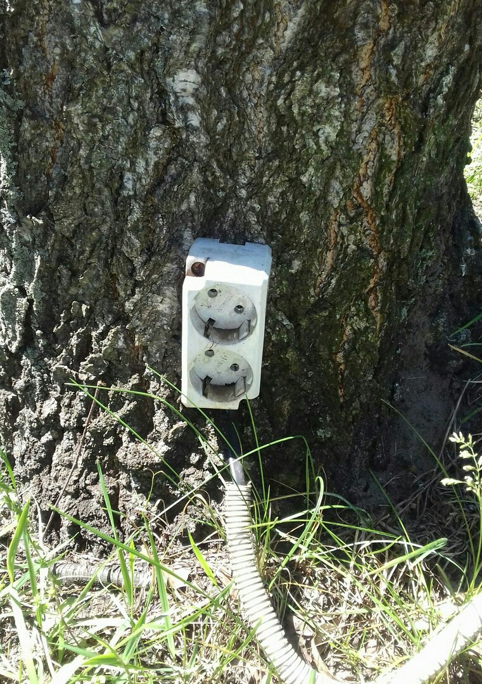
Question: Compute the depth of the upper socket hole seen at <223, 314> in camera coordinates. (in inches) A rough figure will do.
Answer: Approximately 20 inches

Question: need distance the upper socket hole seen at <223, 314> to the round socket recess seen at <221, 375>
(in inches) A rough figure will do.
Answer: Approximately 2 inches

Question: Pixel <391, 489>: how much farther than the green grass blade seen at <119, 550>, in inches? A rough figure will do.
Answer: Approximately 5 inches

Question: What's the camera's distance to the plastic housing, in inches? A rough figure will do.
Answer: Approximately 20 inches

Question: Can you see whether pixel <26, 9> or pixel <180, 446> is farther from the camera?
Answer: Pixel <180, 446>

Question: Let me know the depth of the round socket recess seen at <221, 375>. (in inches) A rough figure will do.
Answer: Approximately 21 inches

